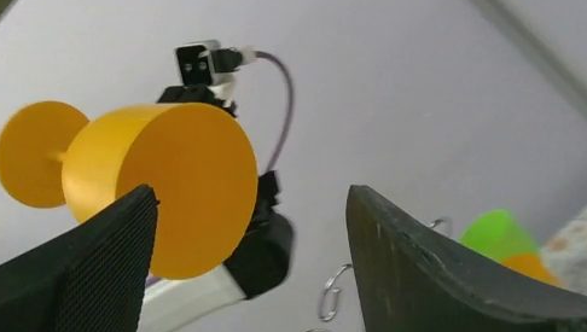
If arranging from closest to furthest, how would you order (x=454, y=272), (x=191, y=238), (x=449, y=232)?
(x=454, y=272) < (x=191, y=238) < (x=449, y=232)

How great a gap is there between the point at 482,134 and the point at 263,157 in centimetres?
36.9

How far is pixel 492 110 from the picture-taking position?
88.8 centimetres

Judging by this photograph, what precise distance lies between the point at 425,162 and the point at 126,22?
567mm

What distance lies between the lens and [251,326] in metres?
0.97

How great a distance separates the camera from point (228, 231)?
10.20 inches

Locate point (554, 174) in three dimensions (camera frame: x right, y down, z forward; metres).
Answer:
(0.435, 0.013, 0.906)

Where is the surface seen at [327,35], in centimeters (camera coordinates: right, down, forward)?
(5.6, -21.9, 86.8)

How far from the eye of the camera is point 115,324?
0.342ft

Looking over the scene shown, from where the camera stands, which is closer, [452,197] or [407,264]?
[407,264]

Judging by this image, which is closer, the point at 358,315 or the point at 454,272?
the point at 454,272

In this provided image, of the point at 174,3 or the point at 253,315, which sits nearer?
the point at 174,3

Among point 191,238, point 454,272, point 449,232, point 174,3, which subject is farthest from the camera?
point 449,232

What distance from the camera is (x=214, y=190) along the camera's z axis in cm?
25.1

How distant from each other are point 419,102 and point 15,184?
690 millimetres

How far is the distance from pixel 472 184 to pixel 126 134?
2.564 feet

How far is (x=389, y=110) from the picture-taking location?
890mm

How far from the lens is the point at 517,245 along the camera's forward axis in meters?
0.67

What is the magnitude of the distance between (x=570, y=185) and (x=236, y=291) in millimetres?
646

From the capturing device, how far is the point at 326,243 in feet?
3.06

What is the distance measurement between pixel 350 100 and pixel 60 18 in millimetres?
524

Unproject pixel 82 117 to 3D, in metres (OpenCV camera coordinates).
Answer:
(-0.150, -0.034, 0.359)

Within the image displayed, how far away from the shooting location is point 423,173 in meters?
0.91
